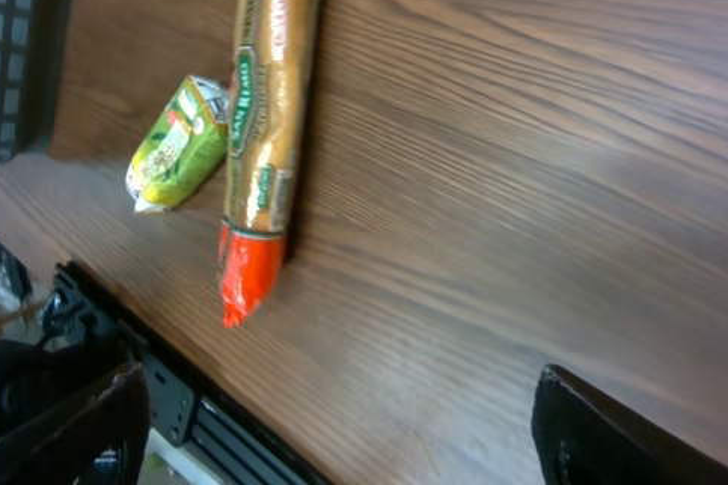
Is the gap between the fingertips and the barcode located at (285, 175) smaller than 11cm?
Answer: no
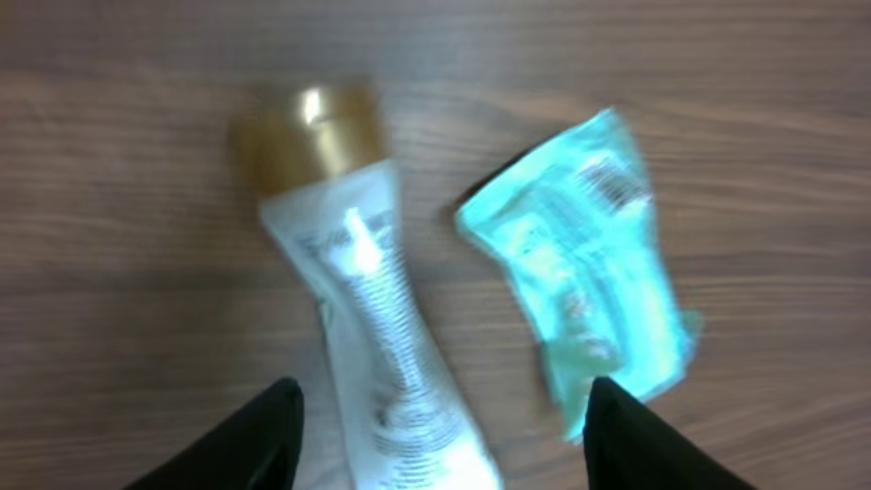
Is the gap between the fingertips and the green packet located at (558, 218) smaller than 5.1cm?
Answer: no
